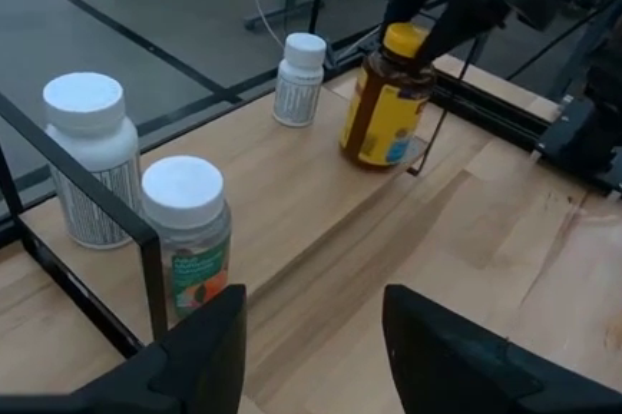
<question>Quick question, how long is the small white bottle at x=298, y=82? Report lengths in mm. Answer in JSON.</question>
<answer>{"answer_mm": 102}</answer>
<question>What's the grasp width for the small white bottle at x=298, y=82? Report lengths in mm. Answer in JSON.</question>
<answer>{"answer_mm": 47}</answer>
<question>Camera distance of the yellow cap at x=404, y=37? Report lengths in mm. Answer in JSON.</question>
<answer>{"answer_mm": 417}</answer>
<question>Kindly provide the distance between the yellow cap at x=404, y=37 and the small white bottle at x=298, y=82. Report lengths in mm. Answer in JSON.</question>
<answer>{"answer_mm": 127}</answer>
